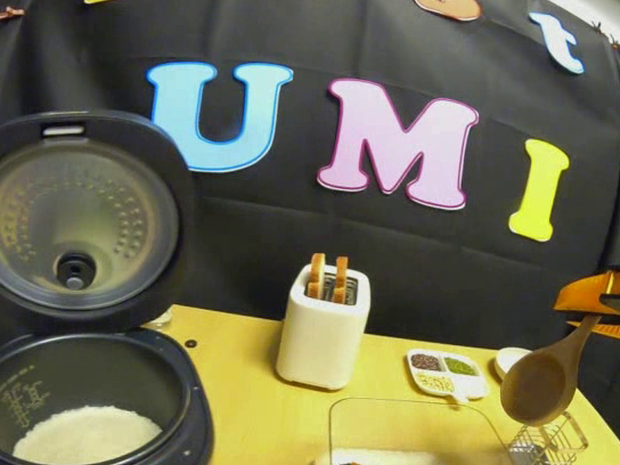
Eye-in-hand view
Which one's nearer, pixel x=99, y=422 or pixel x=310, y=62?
Pixel x=99, y=422.
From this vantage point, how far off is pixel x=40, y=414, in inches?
About 10.8 inches.
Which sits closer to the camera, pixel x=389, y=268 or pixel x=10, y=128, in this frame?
Pixel x=10, y=128.
